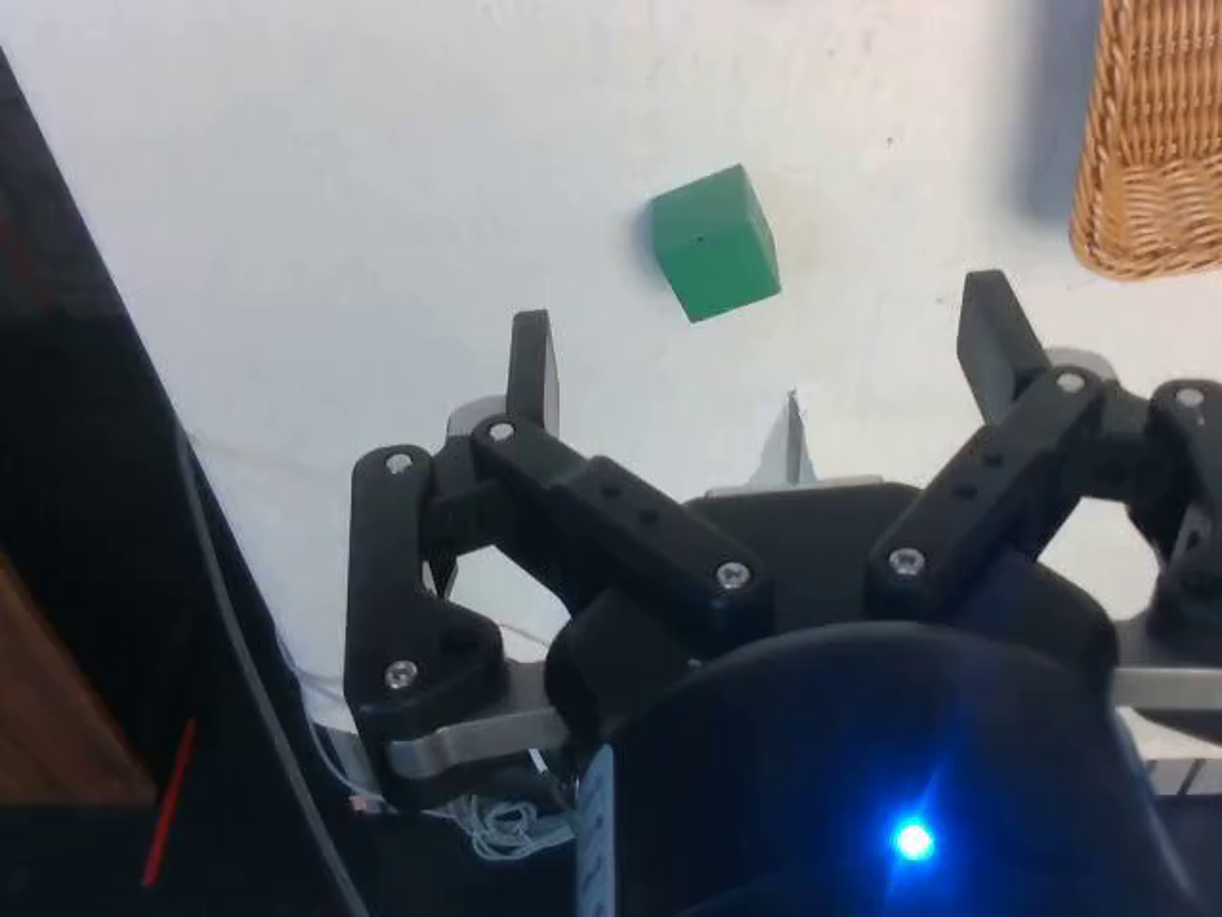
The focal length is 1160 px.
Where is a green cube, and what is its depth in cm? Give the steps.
Pixel: (716, 241)
Opposite edges: (689, 184), (737, 307)
Apparent size = sqrt((737 - 689)^2 + (307 - 184)^2) = 132 px
Real size: about 6.7 cm
Depth = focal length * real size / apparent size = 1160 * 6.7 / 132 = 58.9 cm
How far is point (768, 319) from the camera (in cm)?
66.1
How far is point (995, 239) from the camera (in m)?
0.619
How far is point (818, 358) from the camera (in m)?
0.681
